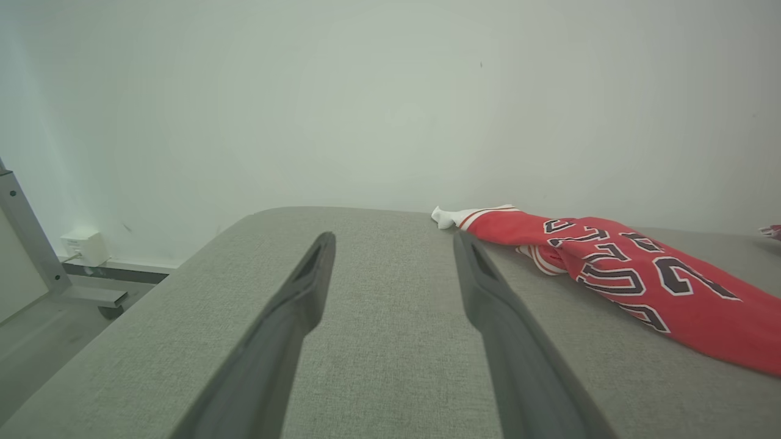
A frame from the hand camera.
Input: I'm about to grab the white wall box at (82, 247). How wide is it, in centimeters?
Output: about 9.3 cm
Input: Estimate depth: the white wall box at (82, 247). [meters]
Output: about 0.734 m
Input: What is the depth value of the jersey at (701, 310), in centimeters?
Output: about 24.4 cm
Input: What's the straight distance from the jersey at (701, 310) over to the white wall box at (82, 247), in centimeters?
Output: about 119.2 cm
